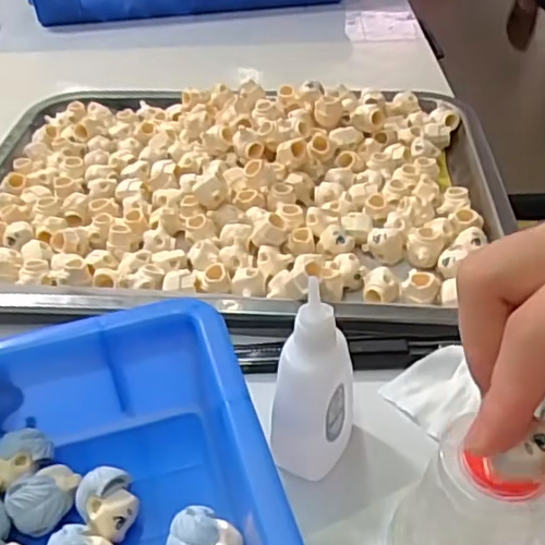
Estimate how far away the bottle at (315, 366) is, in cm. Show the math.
Endpoints: (316, 277), (301, 478)
True size ≈ 8.1 cm
Apparent size = √((316 − 301)² + (478 − 277)²) = 202 px
Focal length ≈ 660 px
Depth = focal length × true size / apparent size = 660 × 8.1 / 202 = 26.5 cm
